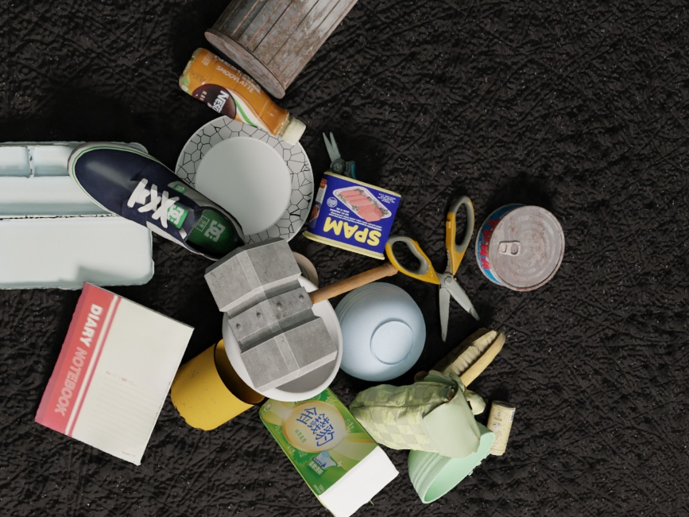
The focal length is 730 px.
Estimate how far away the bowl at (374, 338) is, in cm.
106.1
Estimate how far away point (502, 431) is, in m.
1.153
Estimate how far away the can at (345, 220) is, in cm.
100.1
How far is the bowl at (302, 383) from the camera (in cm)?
96.5
